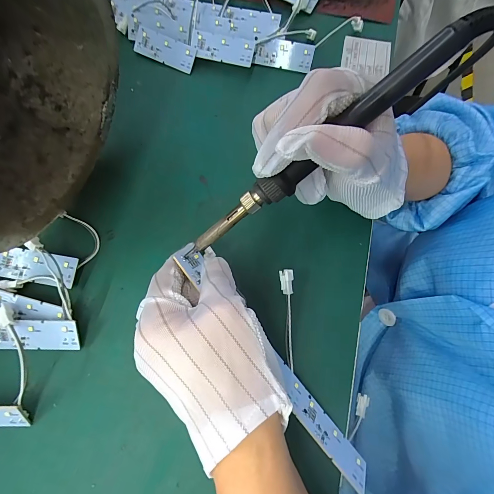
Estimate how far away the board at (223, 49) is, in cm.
29.4
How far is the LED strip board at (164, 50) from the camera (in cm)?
30.2
